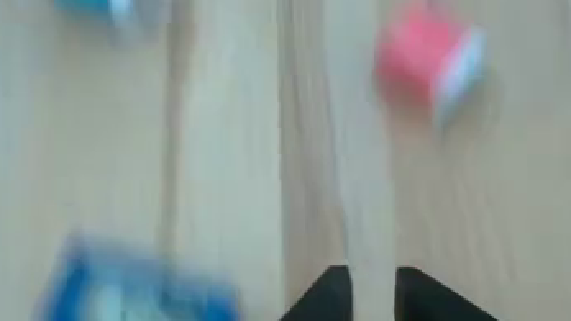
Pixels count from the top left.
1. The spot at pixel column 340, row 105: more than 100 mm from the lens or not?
Yes
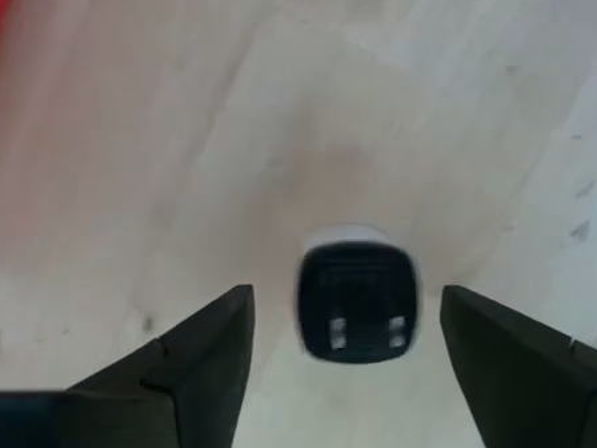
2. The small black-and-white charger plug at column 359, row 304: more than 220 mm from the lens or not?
No
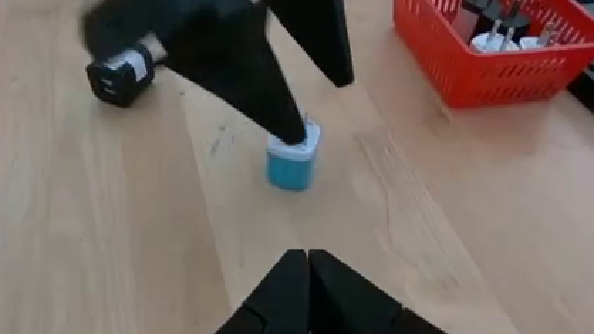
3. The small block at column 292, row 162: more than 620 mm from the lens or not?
No
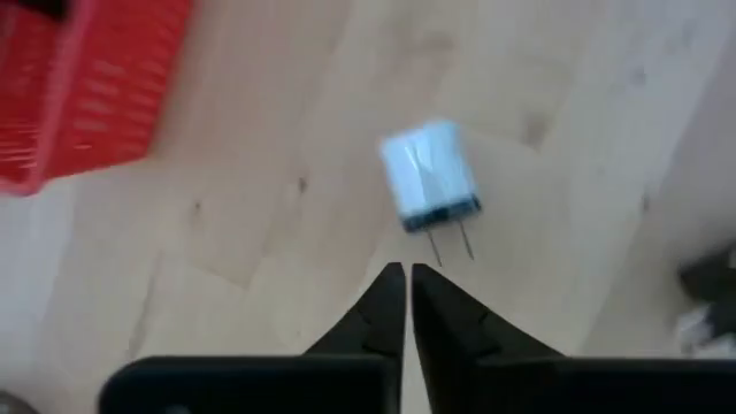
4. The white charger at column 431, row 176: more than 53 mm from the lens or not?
Yes
